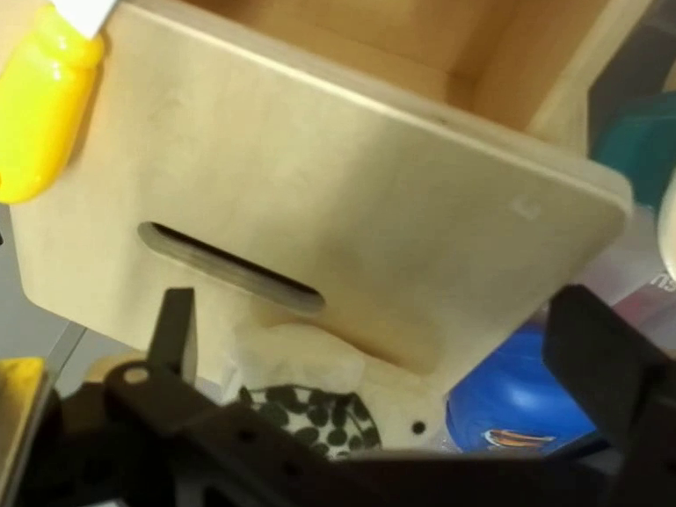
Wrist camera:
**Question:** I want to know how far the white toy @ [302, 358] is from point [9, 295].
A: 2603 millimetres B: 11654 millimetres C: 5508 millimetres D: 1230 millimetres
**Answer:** D

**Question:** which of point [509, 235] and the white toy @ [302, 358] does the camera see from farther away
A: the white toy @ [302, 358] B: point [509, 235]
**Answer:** A

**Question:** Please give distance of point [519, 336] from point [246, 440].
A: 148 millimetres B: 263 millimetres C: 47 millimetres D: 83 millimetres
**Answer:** B

